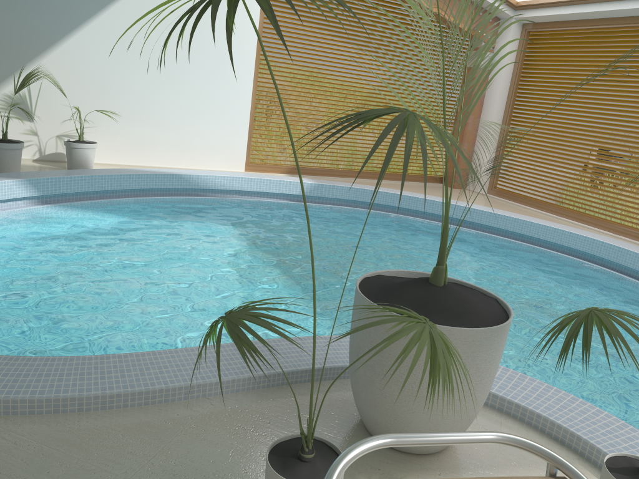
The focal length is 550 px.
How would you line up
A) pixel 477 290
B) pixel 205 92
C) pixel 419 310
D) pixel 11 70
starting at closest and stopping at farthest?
pixel 419 310, pixel 477 290, pixel 11 70, pixel 205 92

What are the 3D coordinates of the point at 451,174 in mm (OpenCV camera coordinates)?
(2490, -1230, 10442)

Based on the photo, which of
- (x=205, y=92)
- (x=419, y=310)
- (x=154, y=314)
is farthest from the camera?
(x=205, y=92)

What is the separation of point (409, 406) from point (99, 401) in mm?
1283

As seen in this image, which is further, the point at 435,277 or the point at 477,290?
the point at 477,290

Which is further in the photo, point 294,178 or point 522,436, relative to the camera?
point 294,178

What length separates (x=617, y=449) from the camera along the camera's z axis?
2.43 metres

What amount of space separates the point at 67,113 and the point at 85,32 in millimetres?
1101

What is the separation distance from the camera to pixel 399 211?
863cm

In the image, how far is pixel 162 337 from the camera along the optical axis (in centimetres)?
361

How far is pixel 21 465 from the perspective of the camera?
77.4 inches

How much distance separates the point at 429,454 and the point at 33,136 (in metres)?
7.10

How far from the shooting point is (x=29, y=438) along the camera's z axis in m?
2.11

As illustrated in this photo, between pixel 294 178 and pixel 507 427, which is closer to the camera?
pixel 507 427

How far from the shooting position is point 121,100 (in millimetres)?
7807

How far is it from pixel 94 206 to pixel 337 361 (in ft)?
15.7

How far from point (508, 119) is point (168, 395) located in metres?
8.92

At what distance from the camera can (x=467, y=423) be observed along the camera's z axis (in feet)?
7.41

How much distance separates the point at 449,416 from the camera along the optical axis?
2172mm

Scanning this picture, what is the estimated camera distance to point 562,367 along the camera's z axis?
398cm

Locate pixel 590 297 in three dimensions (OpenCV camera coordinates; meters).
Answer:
(2.80, 0.60, 5.72)

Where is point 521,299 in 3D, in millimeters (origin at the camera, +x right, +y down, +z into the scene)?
(1958, 582, 5350)

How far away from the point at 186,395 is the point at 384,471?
0.93 metres
